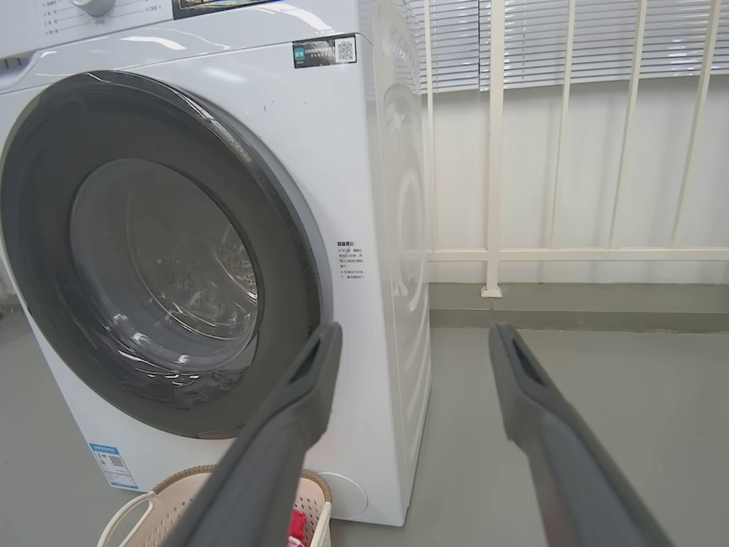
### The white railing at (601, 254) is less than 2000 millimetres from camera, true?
yes

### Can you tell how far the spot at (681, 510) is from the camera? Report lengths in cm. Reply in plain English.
The range from the camera to the spot at (681, 510) is 54.4 centimetres.

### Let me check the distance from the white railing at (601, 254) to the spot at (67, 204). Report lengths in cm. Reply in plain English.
The distance separating the white railing at (601, 254) and the spot at (67, 204) is roughly 143.1 centimetres.

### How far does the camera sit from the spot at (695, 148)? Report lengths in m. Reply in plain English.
The distance between the lens and the spot at (695, 148) is 1.073 metres.

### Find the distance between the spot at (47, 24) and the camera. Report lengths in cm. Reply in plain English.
The camera is separated from the spot at (47, 24) by 48.3 centimetres.

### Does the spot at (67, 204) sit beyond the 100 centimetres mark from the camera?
no

